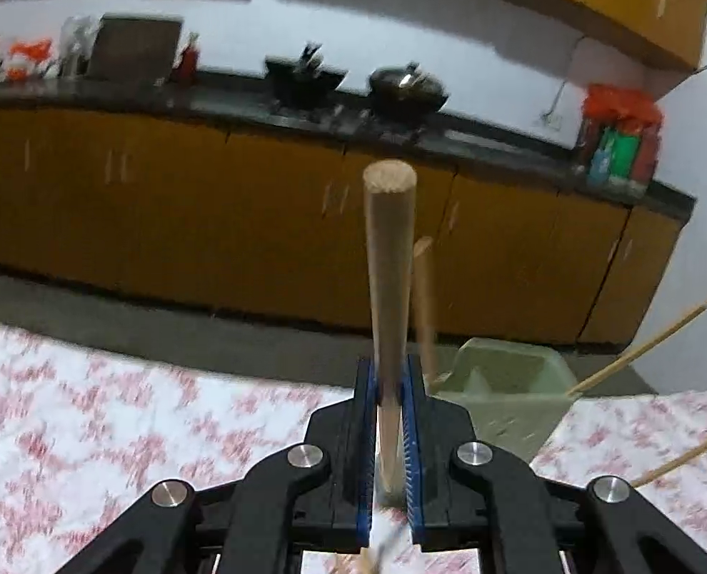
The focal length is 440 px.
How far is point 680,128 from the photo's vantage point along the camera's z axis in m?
1.61

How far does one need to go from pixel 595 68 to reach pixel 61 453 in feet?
7.99

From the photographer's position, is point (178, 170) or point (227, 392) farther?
point (178, 170)

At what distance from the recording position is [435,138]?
1.57 meters

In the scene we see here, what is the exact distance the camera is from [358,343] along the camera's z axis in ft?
5.57

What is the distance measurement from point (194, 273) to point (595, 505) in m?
1.58

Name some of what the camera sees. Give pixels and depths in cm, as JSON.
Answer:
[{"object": "green holder", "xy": [505, 402], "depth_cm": 29.1}]

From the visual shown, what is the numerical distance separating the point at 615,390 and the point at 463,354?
1745 millimetres

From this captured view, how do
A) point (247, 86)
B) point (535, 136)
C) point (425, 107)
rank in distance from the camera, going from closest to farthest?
point (425, 107), point (247, 86), point (535, 136)

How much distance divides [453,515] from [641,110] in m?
2.31

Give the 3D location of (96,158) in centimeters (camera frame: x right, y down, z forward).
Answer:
(-89.2, -42.2, 128.3)

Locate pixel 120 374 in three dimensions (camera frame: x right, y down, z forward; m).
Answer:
(-0.248, 0.095, 0.416)

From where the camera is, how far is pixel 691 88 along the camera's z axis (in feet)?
4.95

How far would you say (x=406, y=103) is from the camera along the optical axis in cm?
149.1

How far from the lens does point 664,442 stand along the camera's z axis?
46.8cm

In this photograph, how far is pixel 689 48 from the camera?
139.1 centimetres

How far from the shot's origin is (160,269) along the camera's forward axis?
4.921 ft

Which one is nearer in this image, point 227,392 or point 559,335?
point 227,392
